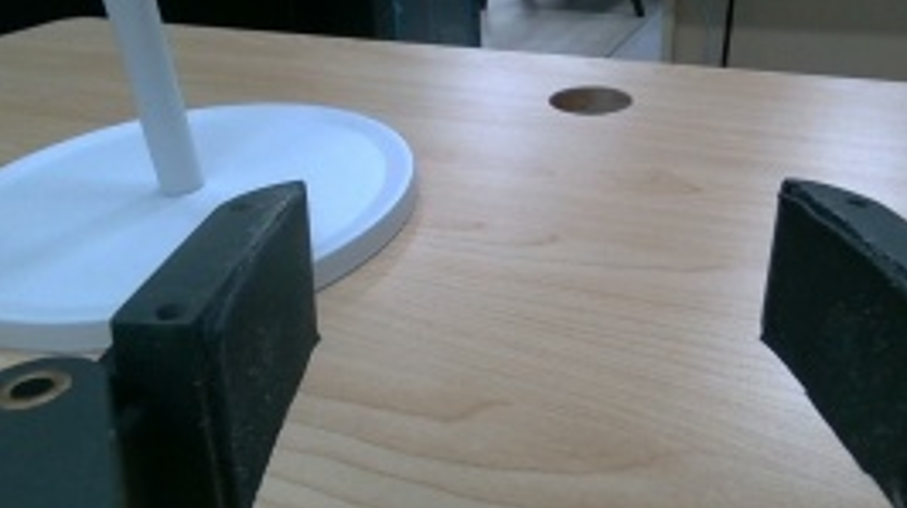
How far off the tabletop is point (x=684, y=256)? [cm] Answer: About 0.0cm.
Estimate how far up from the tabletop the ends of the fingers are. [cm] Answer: About 9.5cm.
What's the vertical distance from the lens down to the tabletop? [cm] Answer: About 15.4cm.
